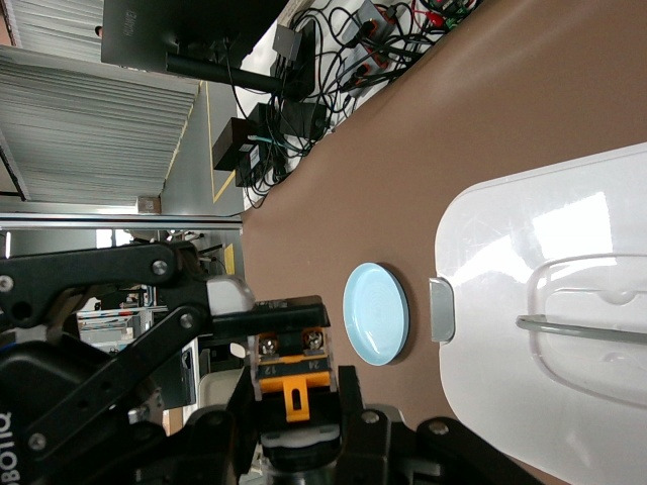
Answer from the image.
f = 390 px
Operator: Measure how much further back pixel (388, 38) is relative to pixel (161, 294). (Unit: cm)
Robot: 55.3cm
Operator: So how far away from us is pixel (219, 27) in this picture? (Unit: cm)
Robot: 86.1cm
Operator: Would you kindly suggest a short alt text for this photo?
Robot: Robot gripper beside a brown work surface
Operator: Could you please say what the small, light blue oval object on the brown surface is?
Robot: It looks like a small, shallow plate or dish.
Operator: Could you check which is nearer to the camera, pixel (135, 229) or the point seen at (293, 369)?
Robot: the point seen at (293, 369)
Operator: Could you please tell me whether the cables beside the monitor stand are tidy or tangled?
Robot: They are tangled together in a messy pile.
Operator: Say how far the point seen at (293, 369) is from pixel (219, 27). (Unit: cm)
Robot: 92.7cm
